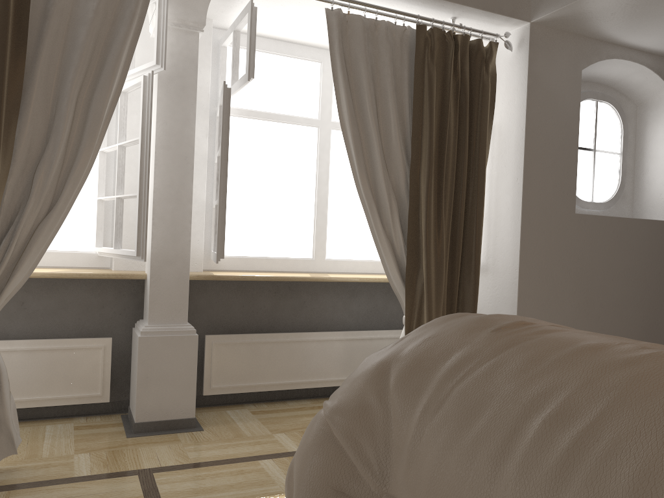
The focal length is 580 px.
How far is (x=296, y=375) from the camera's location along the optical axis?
11.7 feet

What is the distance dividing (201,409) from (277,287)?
0.85 meters

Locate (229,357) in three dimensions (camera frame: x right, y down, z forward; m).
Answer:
(-0.61, 0.64, 3.39)

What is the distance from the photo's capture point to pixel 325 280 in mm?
3487

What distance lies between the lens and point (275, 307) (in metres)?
3.62

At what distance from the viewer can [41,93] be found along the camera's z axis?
2.40 metres

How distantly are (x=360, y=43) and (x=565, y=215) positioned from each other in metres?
1.56

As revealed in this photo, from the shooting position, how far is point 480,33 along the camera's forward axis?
10.6 ft

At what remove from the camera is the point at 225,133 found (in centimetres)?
289

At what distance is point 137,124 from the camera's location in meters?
3.25

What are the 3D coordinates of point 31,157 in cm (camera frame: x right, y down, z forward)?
(-127, -39, 243)

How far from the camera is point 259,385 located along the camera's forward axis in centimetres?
347

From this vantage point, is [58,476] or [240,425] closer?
[58,476]

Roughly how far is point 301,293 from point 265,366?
52cm

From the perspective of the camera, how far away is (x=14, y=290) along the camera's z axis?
2425 millimetres

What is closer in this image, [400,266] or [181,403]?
[181,403]

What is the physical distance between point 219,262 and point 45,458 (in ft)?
4.75

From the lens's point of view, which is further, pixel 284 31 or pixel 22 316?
pixel 284 31

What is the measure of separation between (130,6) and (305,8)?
102 centimetres

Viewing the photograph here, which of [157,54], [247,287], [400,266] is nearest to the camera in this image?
[157,54]

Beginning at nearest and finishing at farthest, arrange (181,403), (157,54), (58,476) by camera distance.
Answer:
(58,476) → (157,54) → (181,403)

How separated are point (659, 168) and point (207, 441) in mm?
3302

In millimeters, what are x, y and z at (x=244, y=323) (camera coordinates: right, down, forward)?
(-540, 457, 3537)
